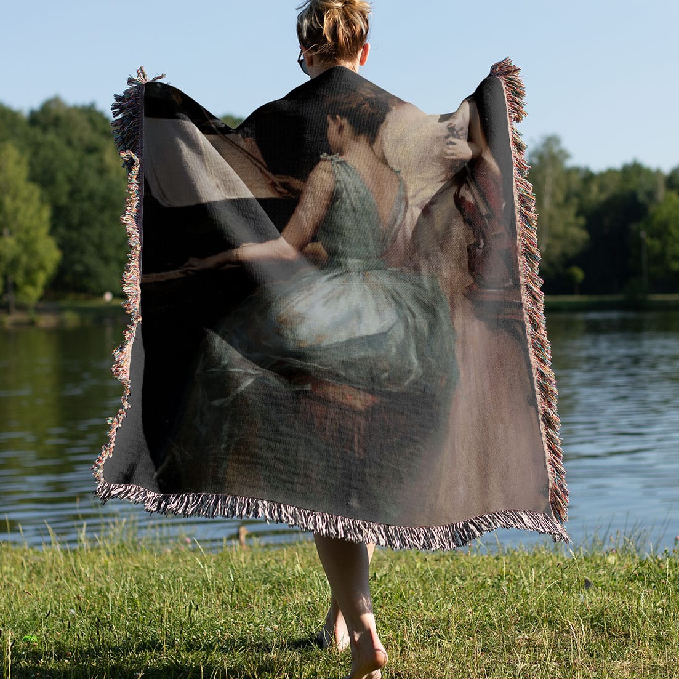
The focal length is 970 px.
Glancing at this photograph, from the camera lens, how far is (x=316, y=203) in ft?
10.0

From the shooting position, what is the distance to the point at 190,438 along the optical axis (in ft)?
9.74

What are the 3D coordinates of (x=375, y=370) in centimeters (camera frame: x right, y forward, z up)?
(11, 300, -10)

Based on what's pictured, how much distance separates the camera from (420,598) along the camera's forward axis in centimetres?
377

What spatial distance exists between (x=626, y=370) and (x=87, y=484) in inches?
609

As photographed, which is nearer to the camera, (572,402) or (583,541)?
(583,541)

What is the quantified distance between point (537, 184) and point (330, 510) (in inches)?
2504

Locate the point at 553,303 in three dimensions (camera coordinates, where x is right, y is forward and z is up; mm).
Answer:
(12979, 59308, 2172)

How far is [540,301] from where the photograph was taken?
3.29 meters

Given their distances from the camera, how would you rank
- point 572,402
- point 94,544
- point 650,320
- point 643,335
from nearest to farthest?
point 94,544, point 572,402, point 643,335, point 650,320

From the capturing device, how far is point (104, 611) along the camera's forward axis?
3.74 meters

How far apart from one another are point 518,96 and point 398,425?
118 centimetres

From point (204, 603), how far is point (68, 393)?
18.0 meters

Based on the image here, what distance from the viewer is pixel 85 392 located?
21.0 meters

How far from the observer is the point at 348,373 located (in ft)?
9.79

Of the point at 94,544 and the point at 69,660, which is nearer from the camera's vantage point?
the point at 69,660

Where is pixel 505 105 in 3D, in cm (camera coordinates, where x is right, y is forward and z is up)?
(55, 321, 77)

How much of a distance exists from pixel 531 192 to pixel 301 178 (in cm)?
82

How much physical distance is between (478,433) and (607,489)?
8.16 meters

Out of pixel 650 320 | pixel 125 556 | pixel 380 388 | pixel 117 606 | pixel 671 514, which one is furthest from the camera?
pixel 650 320

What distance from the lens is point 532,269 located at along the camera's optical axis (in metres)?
3.23

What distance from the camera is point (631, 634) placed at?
3.30m

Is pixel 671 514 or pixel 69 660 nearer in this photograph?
pixel 69 660
